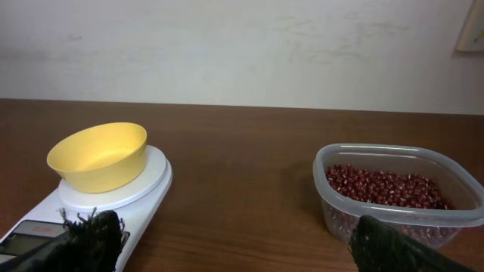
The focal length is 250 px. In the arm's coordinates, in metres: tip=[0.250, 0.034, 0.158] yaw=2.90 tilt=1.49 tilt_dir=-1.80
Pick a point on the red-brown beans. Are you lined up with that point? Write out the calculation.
Red-brown beans: at (386, 187)
Where the gripper would land, going straight down: below the picture
Gap right in the picture ≈ 0.167 m
Gap up in the picture ≈ 0.161 m
Picture right, in the arm's axes = (cos(yaw), sin(yaw)) = (cos(2.90), sin(2.90)) = (-0.971, 0.239)
Picture up, in the arm's axes = (-sin(yaw), cos(yaw)) = (-0.239, -0.971)
Move = gap right · picture right + gap up · picture up = 0.167 · (-0.971, 0.239) + 0.161 · (-0.239, -0.971) = (-0.201, -0.116) m
New position = tip + move = (0.250, 0.034) + (-0.201, -0.116) = (0.049, -0.082) m
Distance to move = √((-0.201)² + (-0.116)²) = 0.232 m
Lined up (within 0.02 m)? 0.232 ≥ 0.02, so no
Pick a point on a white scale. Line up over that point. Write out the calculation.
White scale: at (147, 190)
Where the gripper would land, going straight down: below the picture
Gap right in the picture ≈ -0.127 m
Gap up in the picture ≈ 0.175 m
Picture right, in the arm's axes = (cos(yaw), sin(yaw)) = (cos(2.90), sin(2.90)) = (-0.971, 0.239)
Picture up, in the arm's axes = (-sin(yaw), cos(yaw)) = (-0.239, -0.971)
Move = gap right · picture right + gap up · picture up = -0.127 · (-0.971, 0.239) + 0.175 · (-0.239, -0.971) = (0.081, -0.200) m
New position = tip + move = (0.250, 0.034) + (0.081, -0.200) = (0.331, -0.166) m
Distance to move = √(0.081² + (-0.200)²) = 0.216 m
Lined up before moving (within 0.02 m)? 0.216 ≥ 0.02, so no
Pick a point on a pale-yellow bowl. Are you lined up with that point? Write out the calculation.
Pale-yellow bowl: at (99, 154)
Where the gripper would land, going straight down: below the picture
Gap right in the picture ≈ -0.219 m
Gap up in the picture ≈ 0.238 m
Picture right, in the arm's axes = (cos(yaw), sin(yaw)) = (cos(2.90), sin(2.90)) = (-0.971, 0.239)
Picture up, in the arm's axes = (-sin(yaw), cos(yaw)) = (-0.239, -0.971)
Move = gap right · picture right + gap up · picture up = -0.219 · (-0.971, 0.239) + 0.238 · (-0.239, -0.971) = (0.156, -0.283) m
New position = tip + move = (0.250, 0.034) + (0.156, -0.283) = (0.406, -0.249) m
Distance to move = √(0.156² + (-0.283)²) = 0.323 m
Lined up (within 0.02 m)? 0.323 ≥ 0.02, so no
